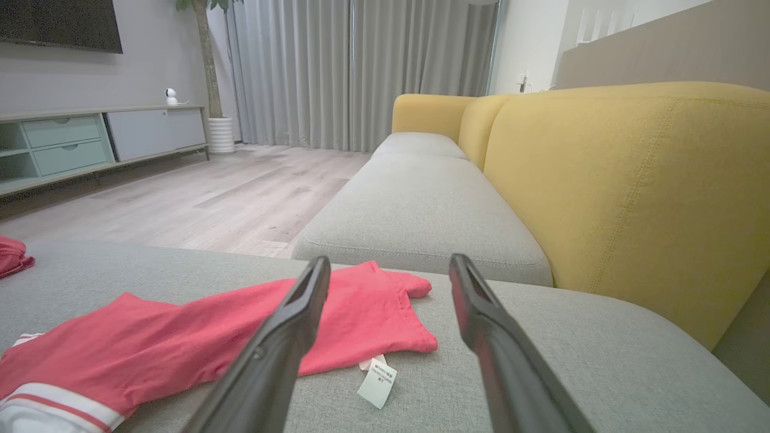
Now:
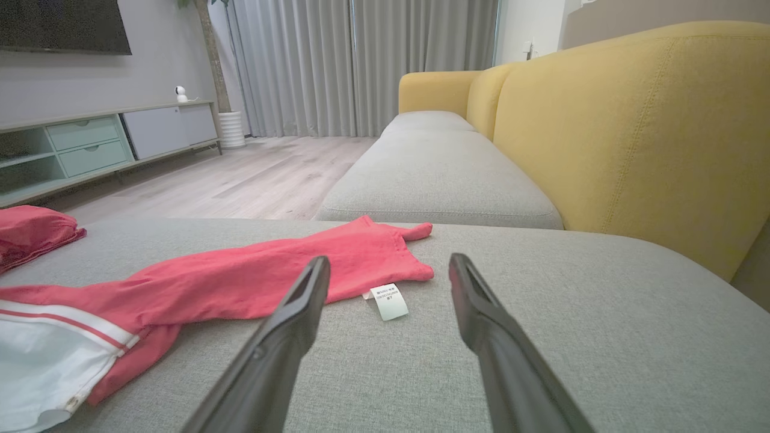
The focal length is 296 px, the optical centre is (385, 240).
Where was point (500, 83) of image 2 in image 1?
[493, 113]
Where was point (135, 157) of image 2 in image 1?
[115, 158]
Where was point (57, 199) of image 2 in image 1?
[28, 198]
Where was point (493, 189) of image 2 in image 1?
[482, 231]
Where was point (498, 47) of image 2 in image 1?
[493, 74]
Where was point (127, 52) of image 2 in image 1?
[119, 50]
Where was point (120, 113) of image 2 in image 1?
[104, 112]
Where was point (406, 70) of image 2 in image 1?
[402, 89]
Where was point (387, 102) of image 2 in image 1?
[381, 119]
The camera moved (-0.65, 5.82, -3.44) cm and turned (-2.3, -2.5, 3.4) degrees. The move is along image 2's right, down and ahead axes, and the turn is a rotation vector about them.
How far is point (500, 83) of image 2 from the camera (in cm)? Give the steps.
Same point in image 1: (493, 113)
Lens distortion: small
With the camera's turn undone = (493, 113) rotated by (2.3, 2.5, -3.4) degrees = (502, 90)
Shift in y = 90 - 83 = 7 px, too small to triangulate
Estimated depth ~ 146.2 cm
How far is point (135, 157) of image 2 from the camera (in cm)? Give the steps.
Same point in image 1: (115, 158)
Lens distortion: too large to triangulate
Estimated depth ~ 200.8 cm
